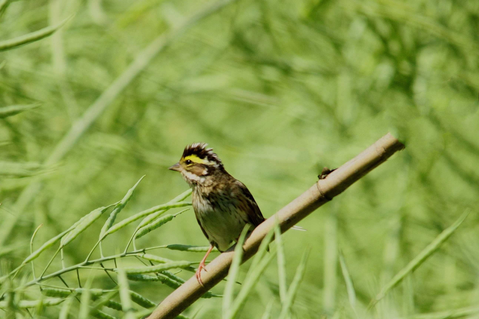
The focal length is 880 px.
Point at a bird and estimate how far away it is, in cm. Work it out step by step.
Position in the image: (216, 199)
Opposite edges: (195, 143), (233, 242)
Span in the image = sqrt((233 - 195)^2 + (242 - 143)^2) = 106 px
Actual span: about 9.3 cm
Distance from the camera = focal length * actual span / span in the image = 880 * 9.3 / 106 = 77.2 cm
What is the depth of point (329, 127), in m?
0.79
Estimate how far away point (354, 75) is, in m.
0.78
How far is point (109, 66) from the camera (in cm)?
89.5
